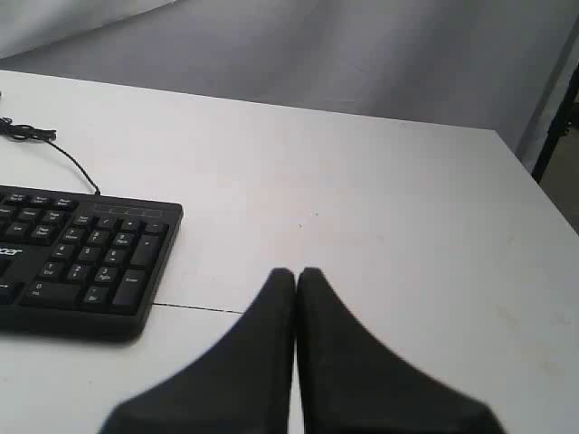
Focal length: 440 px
(1) how far sideways is the keyboard @ (86, 262) from the tool tip
No need to be exact. Tell me briefly.
Solution: 146 millimeters left to line up with the keyboard @ (86, 262).
(2) How much more forward travel do the fingers need to be level with the keyboard @ (86, 262)? No need to be exact. Tell me briefly.
Solution: Looks like 190 millimeters.
